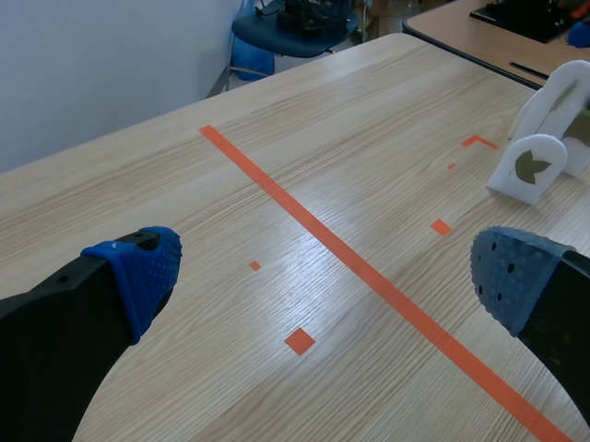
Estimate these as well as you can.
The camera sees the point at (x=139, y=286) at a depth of 92 mm.
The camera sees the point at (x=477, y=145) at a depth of 523 mm.
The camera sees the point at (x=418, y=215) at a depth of 425 mm.
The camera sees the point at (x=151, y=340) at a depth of 311 mm.
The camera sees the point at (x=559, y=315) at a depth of 82 mm.
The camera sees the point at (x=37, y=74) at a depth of 782 mm.
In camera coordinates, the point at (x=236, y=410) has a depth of 279 mm.
